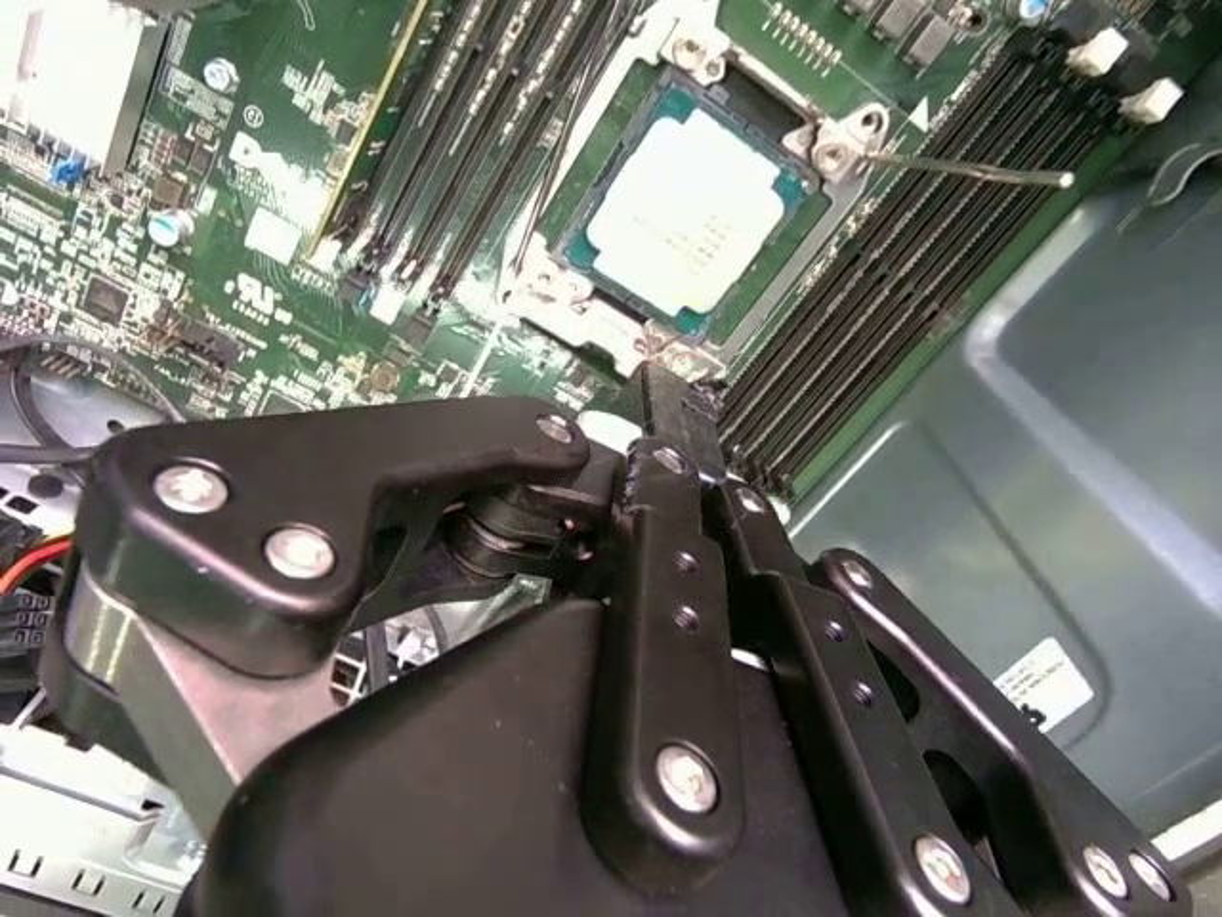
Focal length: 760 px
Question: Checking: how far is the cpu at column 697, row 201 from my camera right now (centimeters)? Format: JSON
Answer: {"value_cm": 20.1}

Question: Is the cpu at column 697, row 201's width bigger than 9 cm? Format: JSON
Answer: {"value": false}

